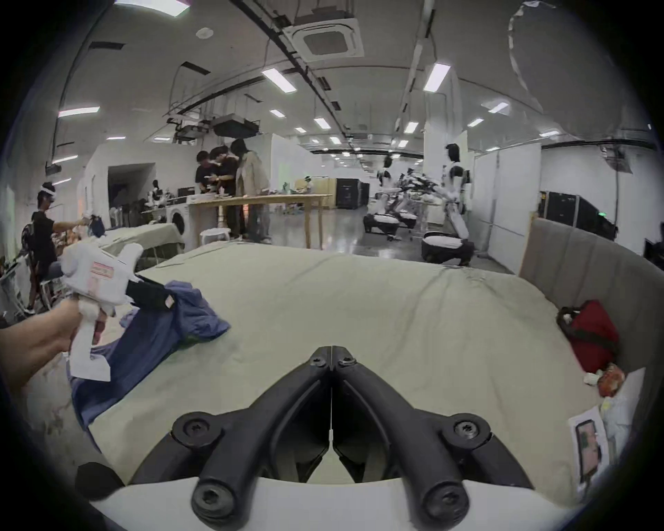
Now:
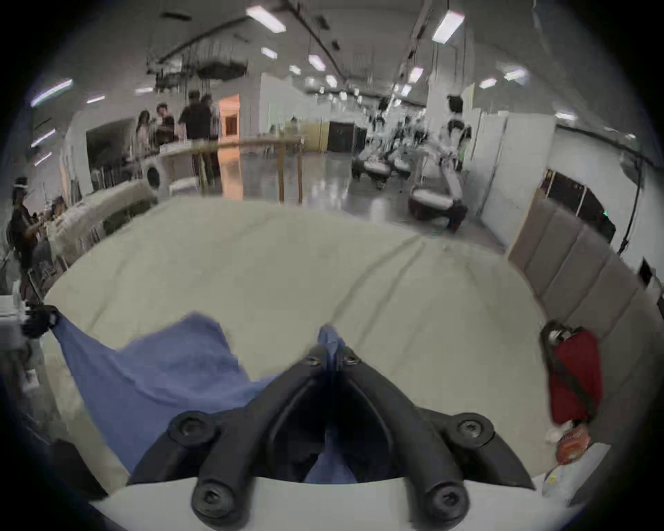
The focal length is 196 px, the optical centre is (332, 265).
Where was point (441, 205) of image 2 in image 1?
[451, 244]
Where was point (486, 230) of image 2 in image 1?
[493, 263]
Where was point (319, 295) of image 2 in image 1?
[392, 313]
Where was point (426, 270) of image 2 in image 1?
[460, 291]
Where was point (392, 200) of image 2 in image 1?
[403, 248]
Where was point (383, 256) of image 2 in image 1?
[425, 285]
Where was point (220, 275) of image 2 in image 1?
[302, 304]
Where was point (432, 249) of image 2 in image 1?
[459, 278]
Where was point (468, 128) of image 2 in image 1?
[466, 172]
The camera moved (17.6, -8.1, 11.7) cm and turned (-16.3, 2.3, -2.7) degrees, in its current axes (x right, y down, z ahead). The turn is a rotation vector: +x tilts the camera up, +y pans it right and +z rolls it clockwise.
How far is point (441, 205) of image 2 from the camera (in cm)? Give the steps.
In image 1: (451, 244)
Lens distortion: too large to triangulate
Estimated depth ~ 186.0 cm
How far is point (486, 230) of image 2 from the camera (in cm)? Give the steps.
In image 1: (493, 263)
Lens distortion: too large to triangulate
Estimated depth ~ 221.9 cm
